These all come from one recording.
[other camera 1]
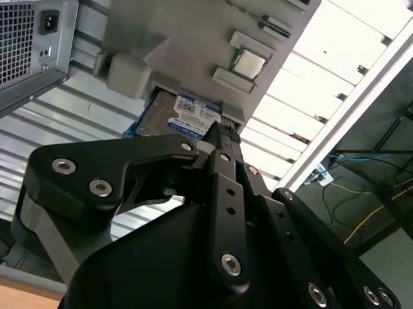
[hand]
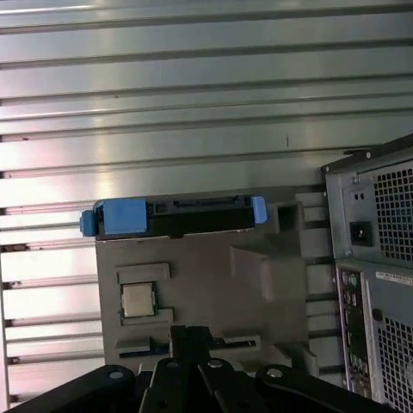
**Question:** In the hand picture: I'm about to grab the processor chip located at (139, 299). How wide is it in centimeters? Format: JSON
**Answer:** {"value_cm": 3.4}

